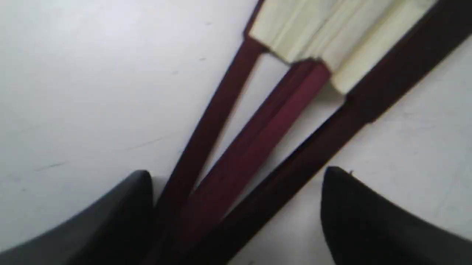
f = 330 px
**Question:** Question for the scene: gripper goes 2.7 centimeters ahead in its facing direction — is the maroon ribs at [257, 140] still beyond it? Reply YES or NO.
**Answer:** NO

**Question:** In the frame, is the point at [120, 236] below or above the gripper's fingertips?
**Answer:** below

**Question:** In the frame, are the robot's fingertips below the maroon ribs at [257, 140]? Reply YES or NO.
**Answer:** YES

